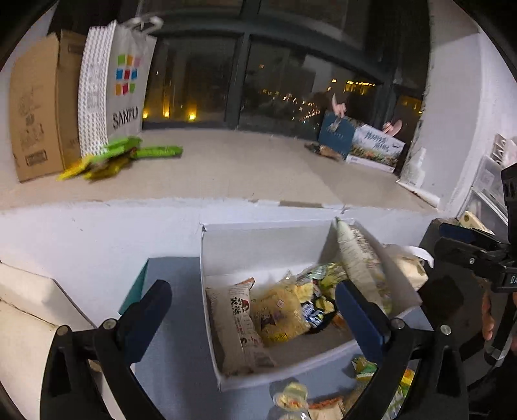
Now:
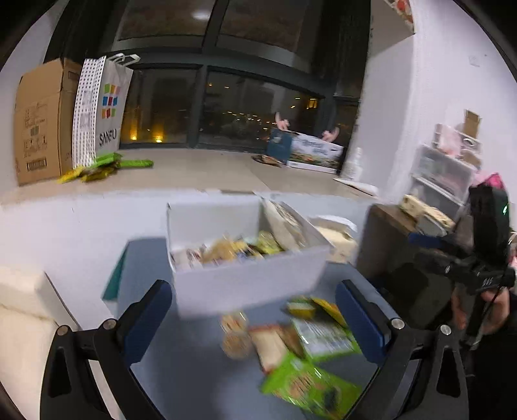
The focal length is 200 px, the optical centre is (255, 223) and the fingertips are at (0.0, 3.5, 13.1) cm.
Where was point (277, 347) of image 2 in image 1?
out of view
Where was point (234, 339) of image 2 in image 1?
out of view
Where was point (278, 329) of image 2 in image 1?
[340, 401]
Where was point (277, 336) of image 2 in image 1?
[338, 409]
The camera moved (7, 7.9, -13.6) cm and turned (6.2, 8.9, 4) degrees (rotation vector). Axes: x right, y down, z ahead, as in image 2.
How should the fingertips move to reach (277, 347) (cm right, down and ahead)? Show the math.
Match in image 1: out of view, so can't triangulate
Depth by eye ≈ 26.5 cm
Right of the camera ≈ 3.5 cm
Down from the camera ≈ 19.2 cm
From the fingertips = (right, down, depth) − fingertips = (3.5, 19.2, 26.5) − (0.0, 3.5, 13.1) = (3.5, 15.7, 13.4) cm
If I closed now, would that point be between the fingertips? no
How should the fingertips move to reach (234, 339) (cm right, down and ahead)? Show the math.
Match in image 1: out of view, so can't triangulate
Depth by eye ≈ 25.8 cm
Right of the camera ≈ -3.1 cm
Down from the camera ≈ 17.0 cm
From the fingertips = (right, down, depth) − fingertips = (-3.1, 17.0, 25.8) − (0.0, 3.5, 13.1) = (-3.1, 13.5, 12.7) cm
If I closed now, would that point be between the fingertips? no
